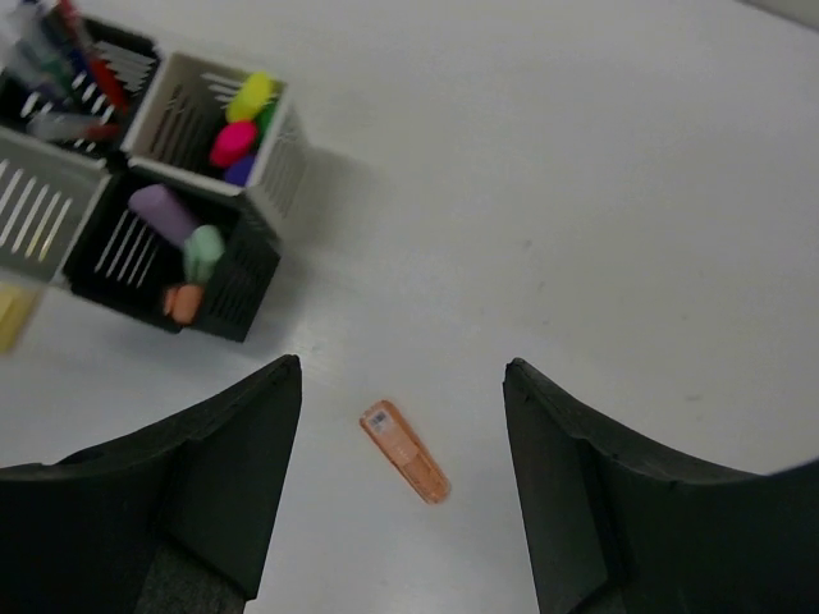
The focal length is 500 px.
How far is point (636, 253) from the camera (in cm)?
41.5
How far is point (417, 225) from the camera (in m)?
0.409
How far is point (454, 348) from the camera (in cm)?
39.4
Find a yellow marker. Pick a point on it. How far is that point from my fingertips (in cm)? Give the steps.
Where the fingertips would meet: pixel (400, 368), depth: about 14.9 cm
Yellow marker: pixel (254, 95), depth: about 30.2 cm
Forward = object depth - fingertip depth = 30.2 - 14.9 = 15.3 cm
Right of the fingertips: about -9.5 cm
Down from the fingertips: about -14.5 cm
Total distance = sqrt(forward^2 + right^2 + down^2) = sqrt(15.3^2 + (-9.5)^2 + (-14.5)^2) = 23.1 cm
